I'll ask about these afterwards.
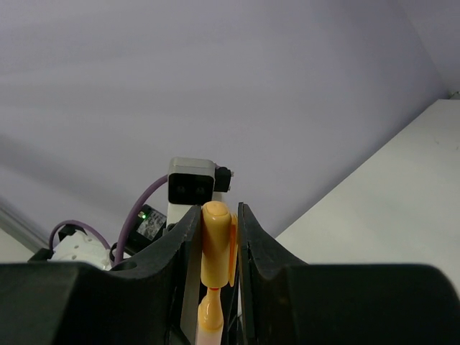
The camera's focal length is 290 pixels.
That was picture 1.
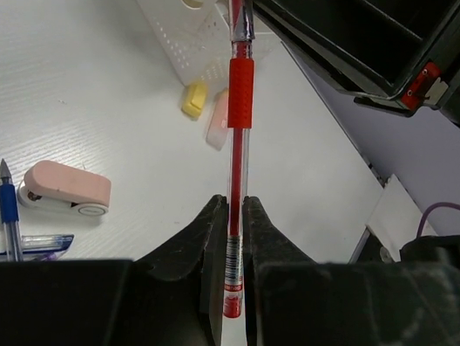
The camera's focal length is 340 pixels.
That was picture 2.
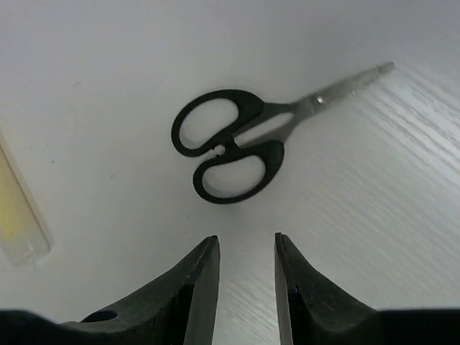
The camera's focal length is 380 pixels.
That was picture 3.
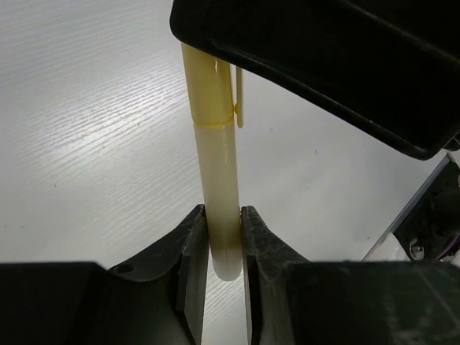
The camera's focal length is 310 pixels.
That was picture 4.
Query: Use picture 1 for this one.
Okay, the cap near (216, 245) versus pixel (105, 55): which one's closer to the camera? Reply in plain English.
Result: Closer: the cap near (216, 245)
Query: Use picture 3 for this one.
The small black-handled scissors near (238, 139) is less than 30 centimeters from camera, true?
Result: yes
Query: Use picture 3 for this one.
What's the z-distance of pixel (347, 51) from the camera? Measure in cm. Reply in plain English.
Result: Maybe 18.5 centimeters.
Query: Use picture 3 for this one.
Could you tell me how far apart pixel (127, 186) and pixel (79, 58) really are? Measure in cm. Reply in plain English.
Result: Looks like 7.6 centimeters.
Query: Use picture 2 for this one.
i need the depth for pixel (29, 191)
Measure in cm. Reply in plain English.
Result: 25.2 centimeters or so.
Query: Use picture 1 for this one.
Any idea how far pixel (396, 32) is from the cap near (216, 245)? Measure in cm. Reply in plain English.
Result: Just about 76.5 centimeters.
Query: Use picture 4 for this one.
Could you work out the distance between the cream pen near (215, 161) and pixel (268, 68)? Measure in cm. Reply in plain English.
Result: 4.1 centimeters
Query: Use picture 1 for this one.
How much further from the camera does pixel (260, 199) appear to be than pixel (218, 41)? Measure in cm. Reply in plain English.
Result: by 11.6 centimeters
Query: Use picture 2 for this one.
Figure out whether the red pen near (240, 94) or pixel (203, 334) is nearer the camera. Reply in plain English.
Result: Pixel (203, 334) is closer.
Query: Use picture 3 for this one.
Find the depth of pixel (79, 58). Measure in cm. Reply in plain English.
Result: 22.0 centimeters or so.
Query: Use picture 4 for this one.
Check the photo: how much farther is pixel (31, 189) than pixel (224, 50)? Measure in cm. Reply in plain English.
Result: Estimated 16.1 centimeters.
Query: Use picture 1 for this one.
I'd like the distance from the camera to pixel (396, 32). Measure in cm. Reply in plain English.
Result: Estimated at 67.1 centimeters.
